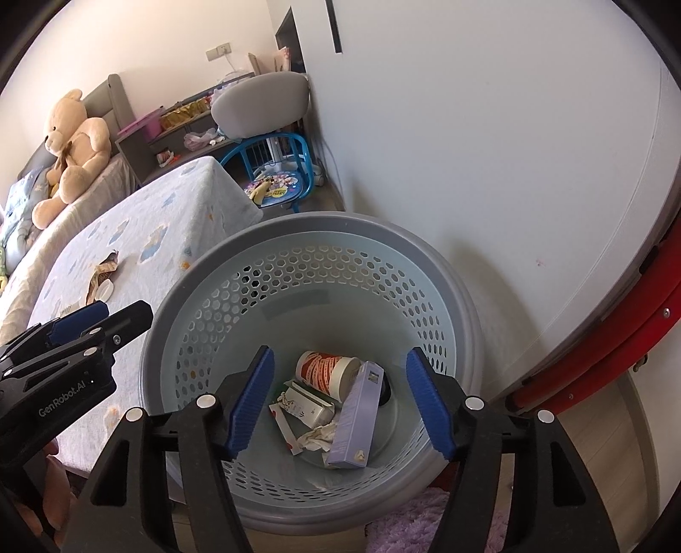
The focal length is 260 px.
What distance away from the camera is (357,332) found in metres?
0.35

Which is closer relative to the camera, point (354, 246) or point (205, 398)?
point (205, 398)

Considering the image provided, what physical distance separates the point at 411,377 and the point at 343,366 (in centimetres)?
24.7

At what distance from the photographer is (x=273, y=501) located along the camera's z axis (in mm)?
117

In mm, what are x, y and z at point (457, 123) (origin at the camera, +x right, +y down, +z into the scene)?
(106, -147, 187)

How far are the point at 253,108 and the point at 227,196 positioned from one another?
1.485ft

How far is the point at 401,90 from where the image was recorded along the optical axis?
0.25 m

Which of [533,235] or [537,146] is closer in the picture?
[537,146]

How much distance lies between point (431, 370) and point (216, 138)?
57.64 inches

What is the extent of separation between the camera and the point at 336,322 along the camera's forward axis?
34.8cm

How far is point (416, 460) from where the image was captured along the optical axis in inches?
4.39

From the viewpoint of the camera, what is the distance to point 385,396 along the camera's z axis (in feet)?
1.15

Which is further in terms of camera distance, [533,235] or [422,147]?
[422,147]

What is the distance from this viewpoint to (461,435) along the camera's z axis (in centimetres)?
6.2

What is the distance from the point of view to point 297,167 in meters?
1.00

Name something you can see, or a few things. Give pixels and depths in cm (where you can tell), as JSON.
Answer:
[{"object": "purple rug", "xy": [408, 527]}, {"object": "grey perforated waste basket", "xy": [442, 272], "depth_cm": 18.0}, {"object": "small carton", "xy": [307, 409], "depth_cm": 34.8}, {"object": "lilac box", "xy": [357, 417], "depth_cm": 29.4}, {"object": "paper cup", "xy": [325, 369], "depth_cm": 34.6}]

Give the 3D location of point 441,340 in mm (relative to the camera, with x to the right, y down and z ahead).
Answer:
(78, 44, 191)

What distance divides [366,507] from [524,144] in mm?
238
